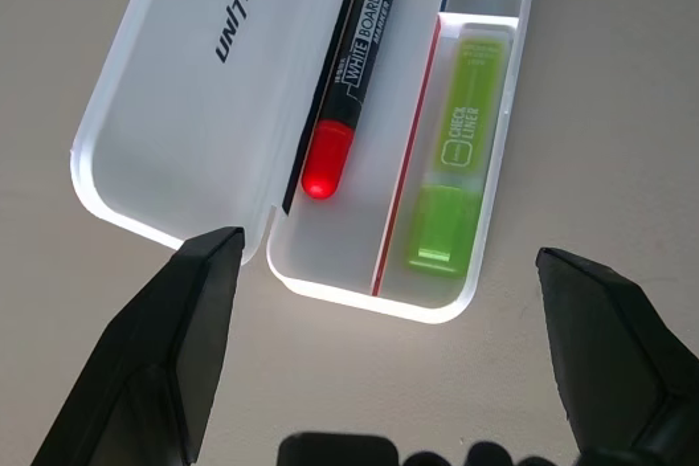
If the left and right halves of the photo were swapped, would the lid end up in the left half? no
To centre the lid, which direction would be counterproductive to pan, left or right? right
